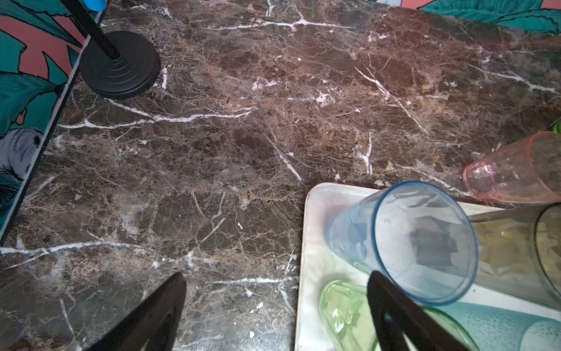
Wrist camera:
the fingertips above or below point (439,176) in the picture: Below
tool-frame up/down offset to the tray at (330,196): Down by 7.5 cm
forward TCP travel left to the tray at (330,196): 18.0 cm
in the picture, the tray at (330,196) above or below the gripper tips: Above
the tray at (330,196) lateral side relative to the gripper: Right
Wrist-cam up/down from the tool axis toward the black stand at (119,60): Up
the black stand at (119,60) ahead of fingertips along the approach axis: 27.6 cm
